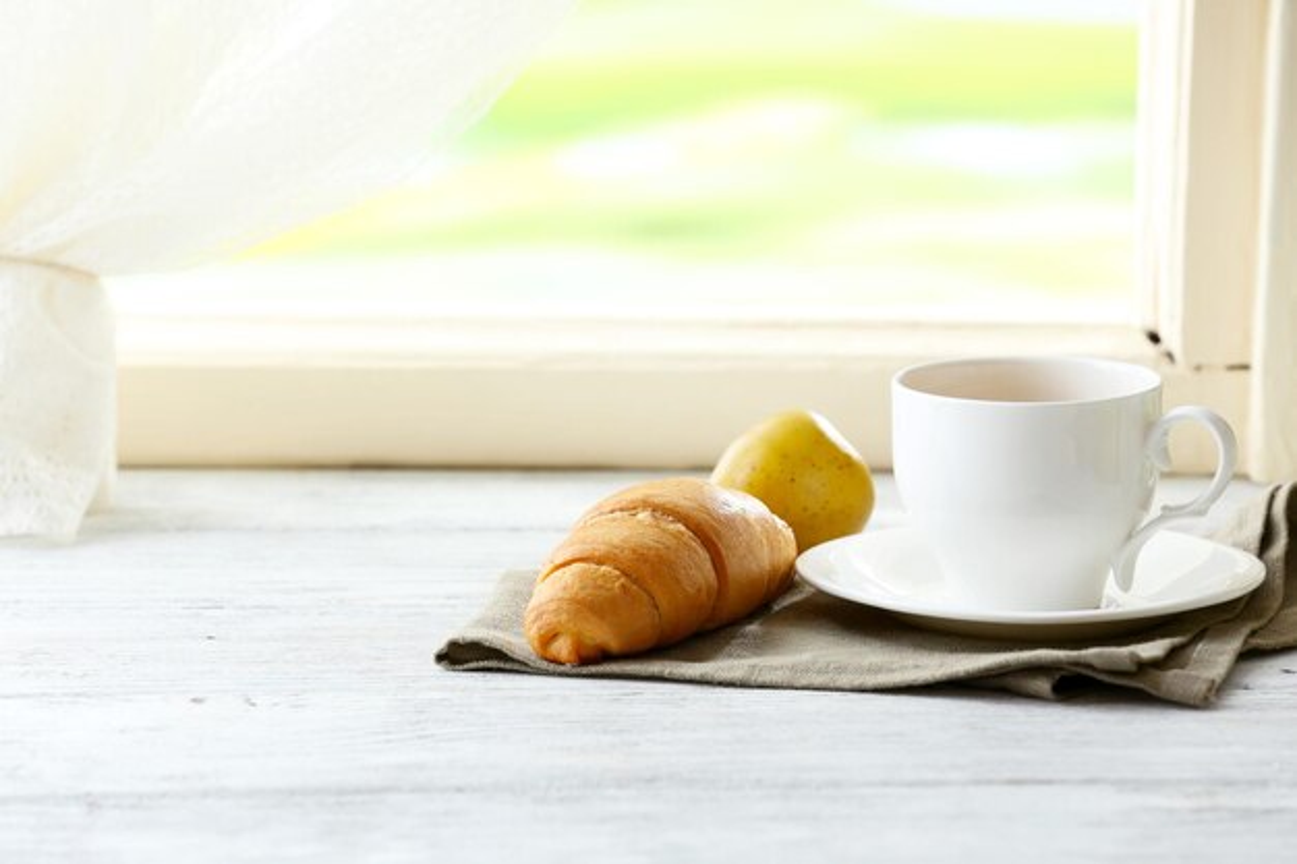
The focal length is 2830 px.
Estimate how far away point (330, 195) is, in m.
1.113
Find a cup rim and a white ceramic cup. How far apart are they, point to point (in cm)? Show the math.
Cup rim: at (1130, 369), depth ≈ 92.0 cm
White ceramic cup: at (1036, 475), depth ≈ 87.7 cm
Difference in the image plane ≈ 4.9 cm
Depth difference = 92.0 − 87.7 = 4.3 cm
Distance = √(difference in the image plane² + depth difference²) = √(4.9² + 4.3²) = 6.5 cm
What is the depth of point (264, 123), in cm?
108.0
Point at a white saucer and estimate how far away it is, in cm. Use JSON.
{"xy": [931, 608], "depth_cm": 88.5}
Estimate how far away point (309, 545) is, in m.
1.067
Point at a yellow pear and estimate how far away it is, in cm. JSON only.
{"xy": [800, 475], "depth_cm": 100.1}
